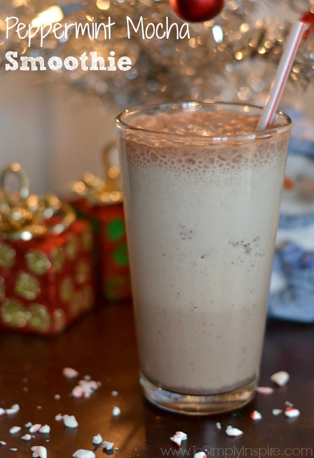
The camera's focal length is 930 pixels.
The red and white striped straw is at a depth of 18 inches.
The photo places the glass of smoothie seen at <200, 246> at a depth of 18 inches.
Measured in 3D, the distance from the glass of smoothie seen at <200, 246> to the red and white striped straw seen at <281, 73> is 4 inches.
The distance from the camera to the spot at <185, 321> is 18 inches.
Relative to the camera, the glass rim sits at a depth of 20 inches.
In camera coordinates, the gold ribbon bow seen at <101, 184> has a depth of 25 inches.
Seen from the camera, the spot at <228, 351> lies at a depth of 19 inches.
From the lens, the spot at <155, 226> is about 18 inches away.
